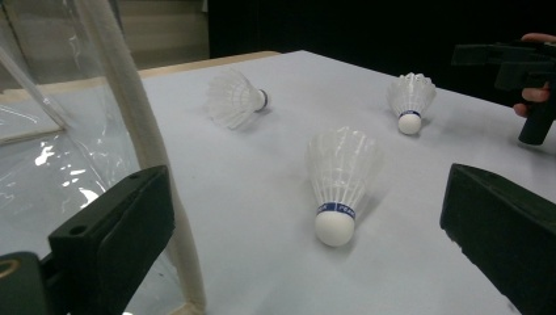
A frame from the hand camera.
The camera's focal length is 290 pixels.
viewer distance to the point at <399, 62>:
854mm.
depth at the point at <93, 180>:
225mm.
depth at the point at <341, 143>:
214mm.
